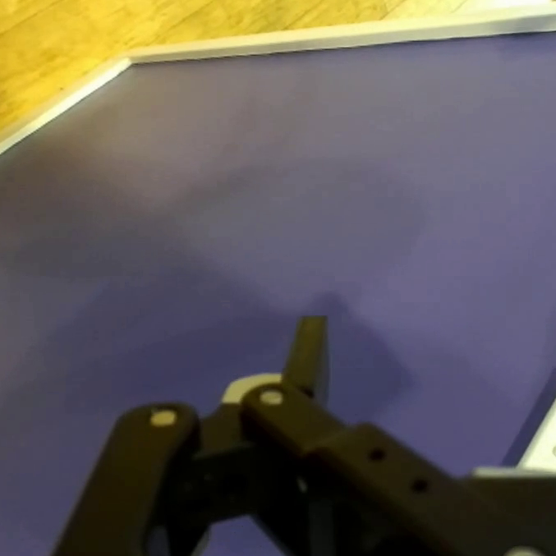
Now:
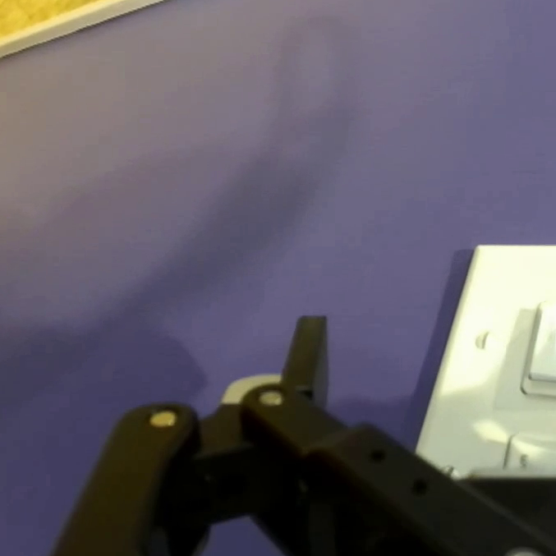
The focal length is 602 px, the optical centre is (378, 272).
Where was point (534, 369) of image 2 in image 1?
out of view
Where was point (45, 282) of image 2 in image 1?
[216, 282]
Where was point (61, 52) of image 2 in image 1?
[255, 70]
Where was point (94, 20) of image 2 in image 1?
[288, 47]
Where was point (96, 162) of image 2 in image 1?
[271, 186]
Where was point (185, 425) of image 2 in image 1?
on the gripper
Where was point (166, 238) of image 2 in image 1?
[319, 276]
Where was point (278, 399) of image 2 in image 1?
on the gripper
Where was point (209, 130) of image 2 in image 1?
[371, 188]
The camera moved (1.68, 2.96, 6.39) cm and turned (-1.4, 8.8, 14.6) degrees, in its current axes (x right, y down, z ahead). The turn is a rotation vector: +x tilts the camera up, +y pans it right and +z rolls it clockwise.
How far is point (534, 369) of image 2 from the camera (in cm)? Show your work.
In image 1: out of view, so can't triangulate
Depth by eye: about 17.8 cm
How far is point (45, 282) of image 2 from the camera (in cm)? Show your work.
In image 1: (216, 282)
Lens distortion: small
Without the rotation = (216, 282) rotated by (1.4, -8.8, -14.6) degrees = (119, 322)
Shift in x = 119 - 45 = 74 px
Pixels from centre = 119 - 378 = -259 px
Depth = (focal length * move right - pixels from centre * move ahead) / shift = (602 * 1.68 - (-259) * 6.39) / 74 = (1011.36 - (-1655.01)) / 74 = 2666.37 / 74 = 36.0 cm
